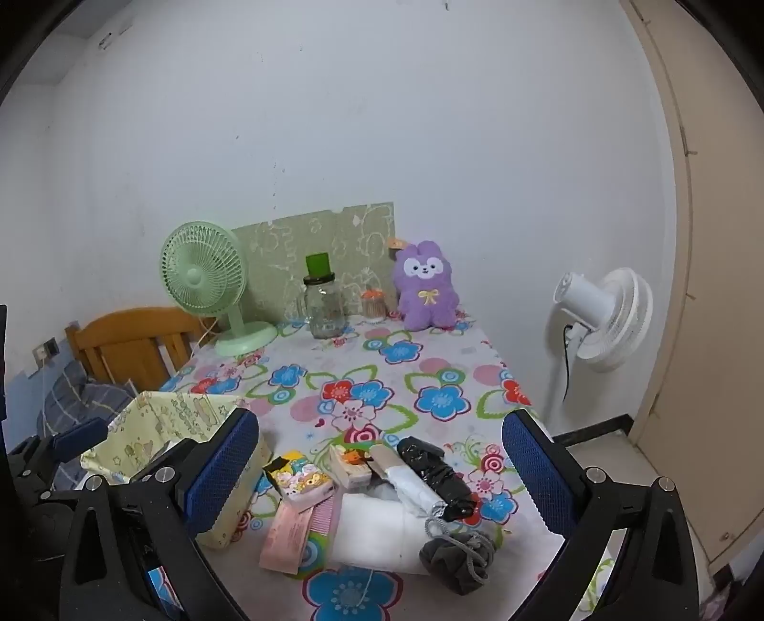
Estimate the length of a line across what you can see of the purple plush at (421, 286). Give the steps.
Actual size ≈ 12.0 cm
Edge pixels: (399, 290), (450, 281)
Apparent size = √((450 - 399)² + (290 - 281)²) = 52 px
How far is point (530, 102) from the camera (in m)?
0.552
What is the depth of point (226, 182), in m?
0.650
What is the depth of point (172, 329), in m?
0.773
